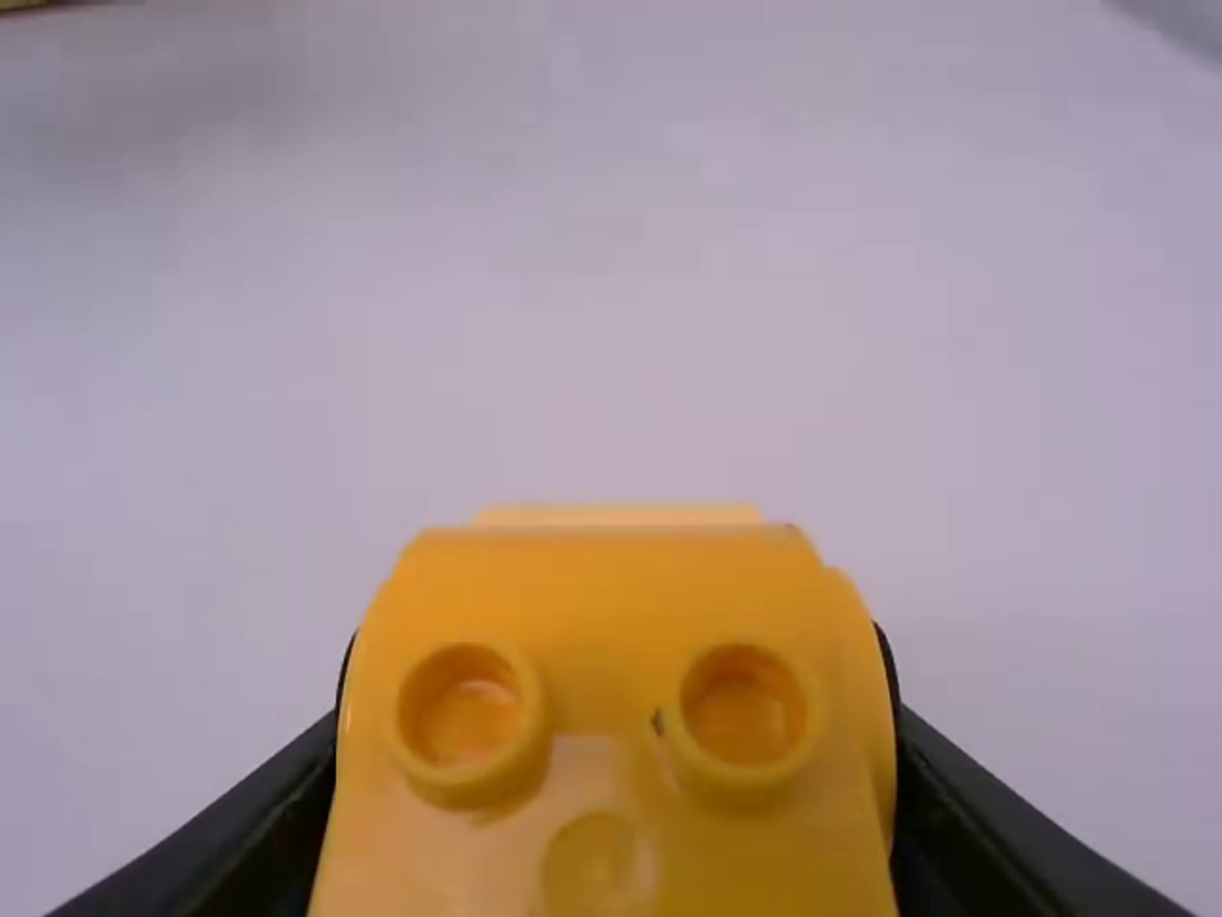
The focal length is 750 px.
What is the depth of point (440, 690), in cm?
6.9
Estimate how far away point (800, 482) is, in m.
0.179
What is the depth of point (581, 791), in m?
0.065
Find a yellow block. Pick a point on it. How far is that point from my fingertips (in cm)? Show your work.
Where the fingertips would meet: pixel (618, 742), depth ~ 9.5 cm
Yellow block: pixel (621, 715), depth ~ 6.8 cm
Forward = object depth - fingertip depth = 6.8 - 9.5 = -2.7 cm
Right of the fingertips ~ 0.0 cm
Down from the fingertips ~ -1.2 cm
Straight-line distance = sqrt(forward**2 + right**2 + down**2) = sqrt((-2.7)**2 + 0.0**2 + (-1.2)**2) = 3.0 cm
